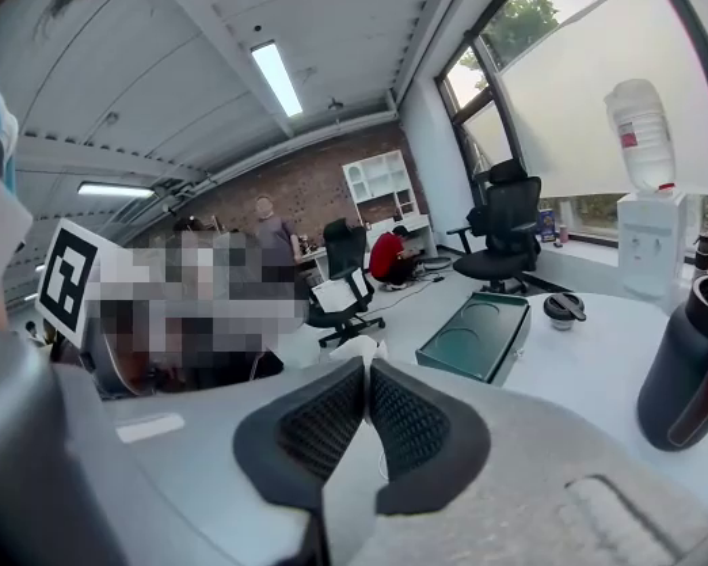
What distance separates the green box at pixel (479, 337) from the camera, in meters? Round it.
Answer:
0.35 meters.
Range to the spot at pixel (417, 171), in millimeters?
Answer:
3122 millimeters.
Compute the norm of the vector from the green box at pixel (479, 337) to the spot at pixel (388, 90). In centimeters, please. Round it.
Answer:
362 centimeters.
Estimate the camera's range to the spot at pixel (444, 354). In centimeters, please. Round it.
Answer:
34 centimeters.
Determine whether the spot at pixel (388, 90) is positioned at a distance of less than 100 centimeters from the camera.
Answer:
Nope.
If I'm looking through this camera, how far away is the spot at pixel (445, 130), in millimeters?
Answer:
2034 millimeters.
